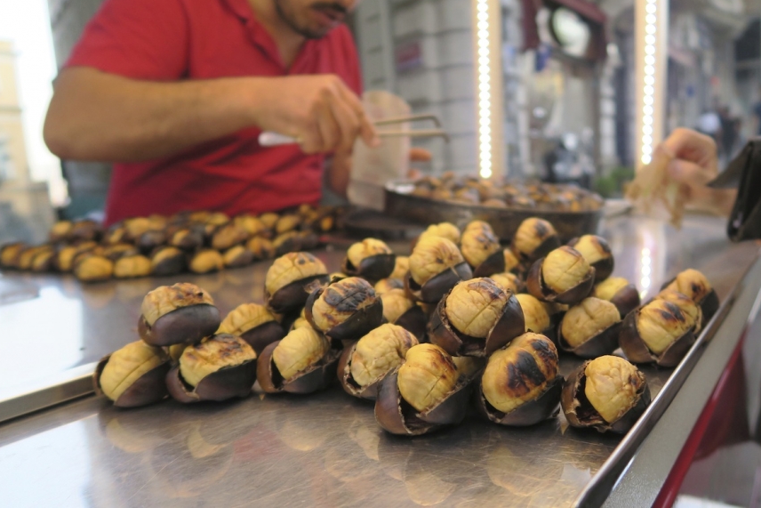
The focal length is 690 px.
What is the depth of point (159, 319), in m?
0.260
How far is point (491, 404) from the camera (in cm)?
23.9
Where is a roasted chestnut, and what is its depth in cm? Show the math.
Location: (422, 393)
Edge pixels: (380, 425), (457, 368)
Span in the image = sqrt((457 - 380)^2 + (425 - 368)^2) = 96 px
Actual span: about 3.3 cm
Depth = focal length * actual span / span in the image = 690 * 3.3 / 96 = 23.7 cm
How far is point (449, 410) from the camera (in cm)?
23.6
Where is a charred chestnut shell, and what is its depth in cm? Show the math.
Location: (472, 344)
Edge pixels: (428, 336), (524, 322)
Span in the image = sqrt((524 - 428)^2 + (336 - 322)^2) = 97 px
Actual span: about 3.4 cm
Depth = focal length * actual span / span in the image = 690 * 3.4 / 97 = 24.2 cm
